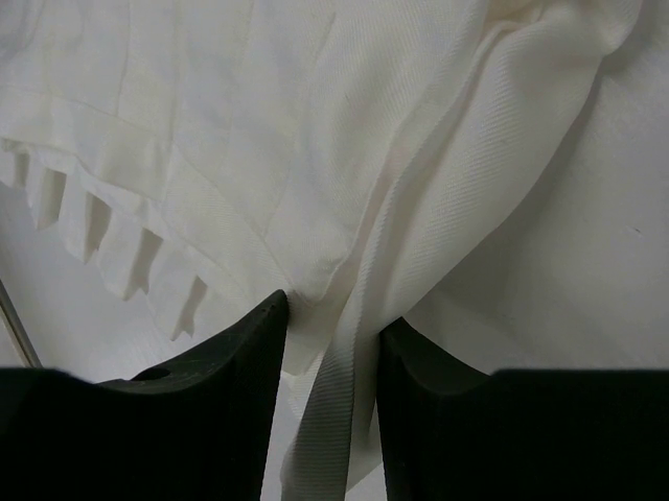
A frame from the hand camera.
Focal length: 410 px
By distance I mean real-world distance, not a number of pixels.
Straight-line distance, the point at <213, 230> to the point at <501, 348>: 12.7 centimetres.
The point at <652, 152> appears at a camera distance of 10.8 centimetres.
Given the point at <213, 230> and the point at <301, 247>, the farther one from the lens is the point at <213, 230>.
